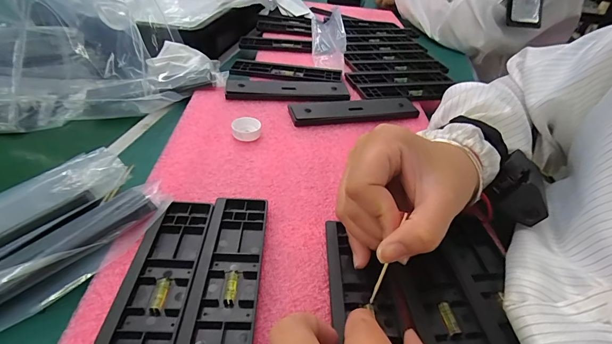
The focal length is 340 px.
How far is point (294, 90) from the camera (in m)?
0.45
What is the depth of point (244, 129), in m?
0.36
